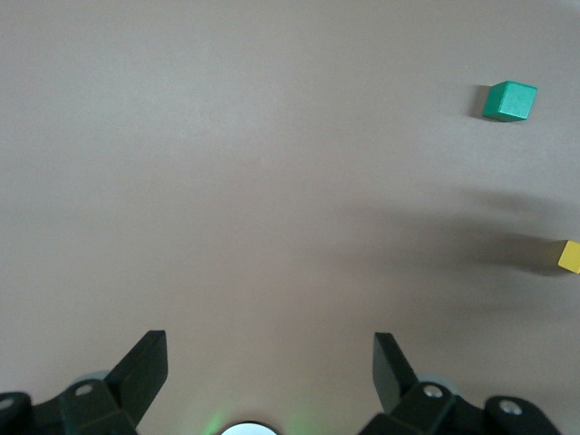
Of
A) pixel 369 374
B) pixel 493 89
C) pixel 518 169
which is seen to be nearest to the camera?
pixel 493 89

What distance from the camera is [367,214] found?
0.627 metres

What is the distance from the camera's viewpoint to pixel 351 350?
68.0cm

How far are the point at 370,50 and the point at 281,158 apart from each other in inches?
9.00

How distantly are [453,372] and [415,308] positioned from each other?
0.158 meters

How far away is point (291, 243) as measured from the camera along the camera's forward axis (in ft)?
2.104

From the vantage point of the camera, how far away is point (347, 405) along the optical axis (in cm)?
70.5

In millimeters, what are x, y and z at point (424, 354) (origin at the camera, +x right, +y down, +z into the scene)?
(256, 259, 678)

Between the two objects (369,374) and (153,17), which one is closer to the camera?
(153,17)

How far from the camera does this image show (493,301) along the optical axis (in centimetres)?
65.4

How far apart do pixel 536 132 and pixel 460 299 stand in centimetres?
32.0

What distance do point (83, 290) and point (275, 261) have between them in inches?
14.82

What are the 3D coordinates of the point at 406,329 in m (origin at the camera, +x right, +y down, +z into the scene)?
(0.218, 0.206, 0.669)

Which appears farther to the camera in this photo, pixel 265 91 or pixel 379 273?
pixel 379 273

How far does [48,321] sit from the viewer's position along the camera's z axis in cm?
68.6

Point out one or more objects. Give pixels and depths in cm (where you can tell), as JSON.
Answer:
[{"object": "green cube", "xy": [508, 101], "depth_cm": 53.8}, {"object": "yellow block", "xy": [570, 257]}]

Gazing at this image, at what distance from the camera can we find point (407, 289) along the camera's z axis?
2.142ft

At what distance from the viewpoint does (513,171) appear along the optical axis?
606mm
